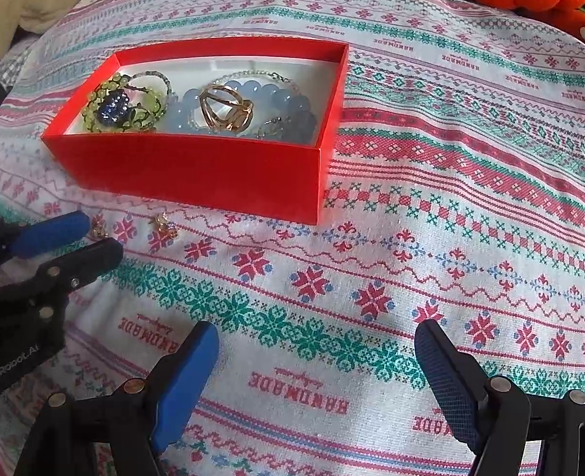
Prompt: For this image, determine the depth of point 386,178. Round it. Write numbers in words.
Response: Sixteen centimetres.

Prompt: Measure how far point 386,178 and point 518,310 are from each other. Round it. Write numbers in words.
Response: Ten centimetres.

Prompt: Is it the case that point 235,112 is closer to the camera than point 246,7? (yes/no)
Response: Yes.

